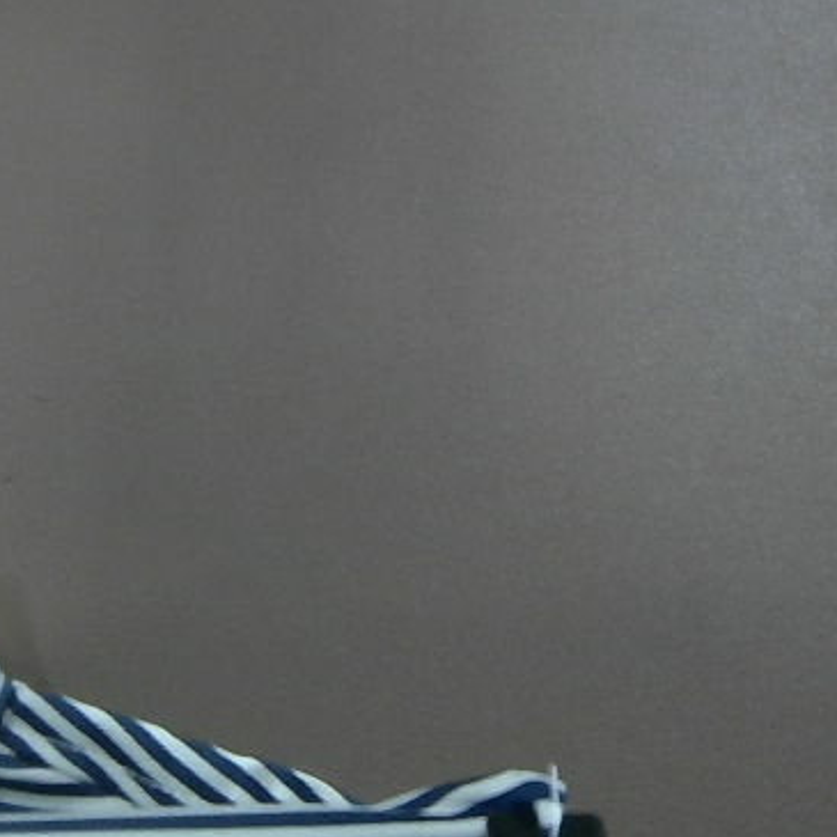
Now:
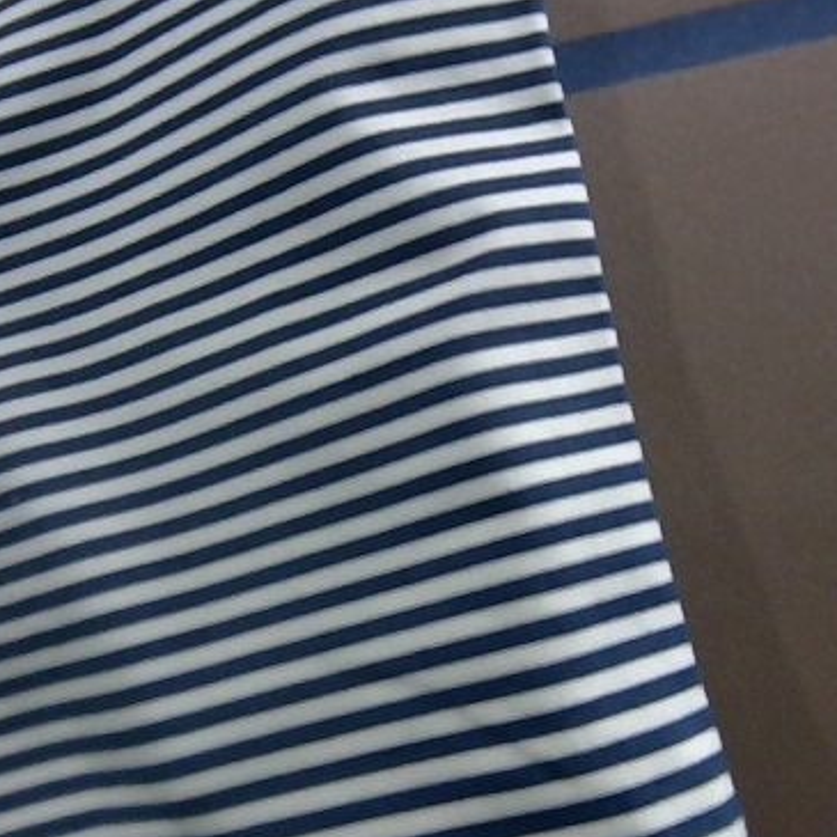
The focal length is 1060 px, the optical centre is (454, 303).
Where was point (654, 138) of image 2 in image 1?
out of view
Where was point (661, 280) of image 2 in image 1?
out of view
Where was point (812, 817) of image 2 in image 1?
out of view
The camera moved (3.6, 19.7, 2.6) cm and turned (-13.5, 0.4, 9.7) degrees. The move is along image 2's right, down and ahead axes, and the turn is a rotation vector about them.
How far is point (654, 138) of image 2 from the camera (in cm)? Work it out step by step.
Same point in image 1: out of view, so can't triangulate
Depth by eye ~ 18.6 cm
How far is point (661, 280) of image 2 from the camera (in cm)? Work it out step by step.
Same point in image 1: out of view, so can't triangulate
Depth by eye ~ 18.2 cm
